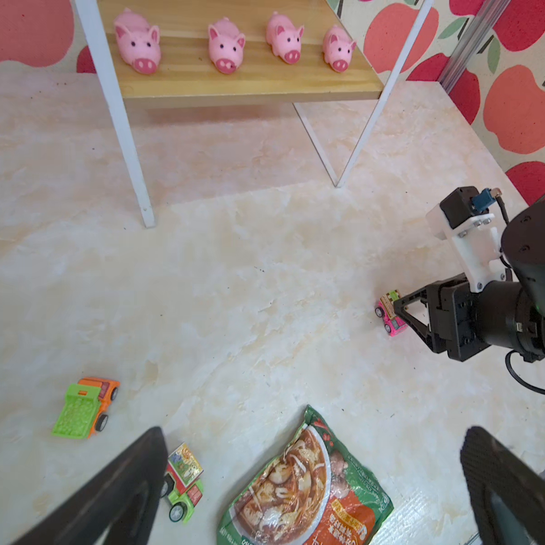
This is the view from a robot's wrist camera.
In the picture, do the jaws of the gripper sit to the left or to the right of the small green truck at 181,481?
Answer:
Right.
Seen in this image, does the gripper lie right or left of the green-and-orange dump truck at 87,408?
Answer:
Right.
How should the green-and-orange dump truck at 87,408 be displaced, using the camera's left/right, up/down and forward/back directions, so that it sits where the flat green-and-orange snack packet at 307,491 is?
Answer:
Right by 18.5 cm, down by 8.5 cm and forward by 2.9 cm.
